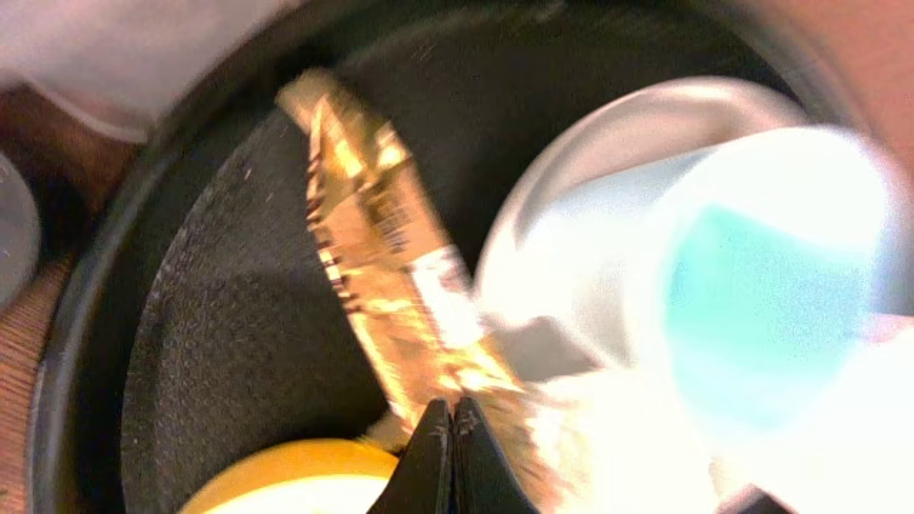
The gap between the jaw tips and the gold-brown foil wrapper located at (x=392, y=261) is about 6.1 centimeters.
